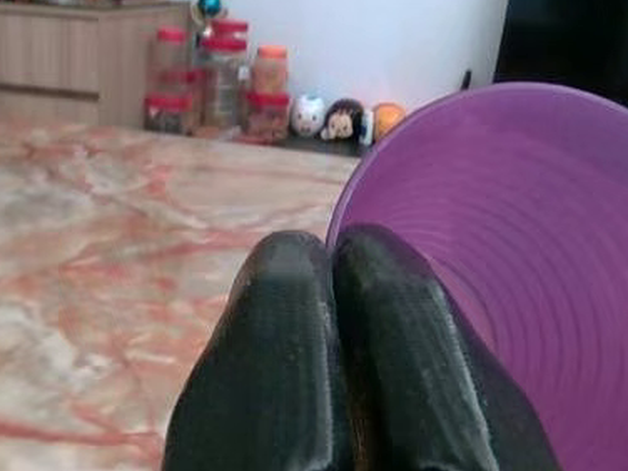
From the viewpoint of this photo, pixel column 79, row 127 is 1067 mm away.
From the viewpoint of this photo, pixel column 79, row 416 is 406 mm away.
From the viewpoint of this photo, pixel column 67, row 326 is 499 mm away.
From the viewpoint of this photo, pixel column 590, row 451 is 131 mm away.
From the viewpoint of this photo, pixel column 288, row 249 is 87 mm away.
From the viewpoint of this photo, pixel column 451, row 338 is 69 mm away.
